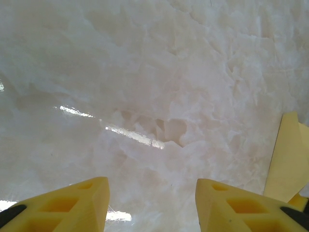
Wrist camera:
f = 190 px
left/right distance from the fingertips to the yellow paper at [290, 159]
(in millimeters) 206 millimeters to the right, roughly.
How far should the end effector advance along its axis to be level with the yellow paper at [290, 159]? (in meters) That'd be 0.158 meters.
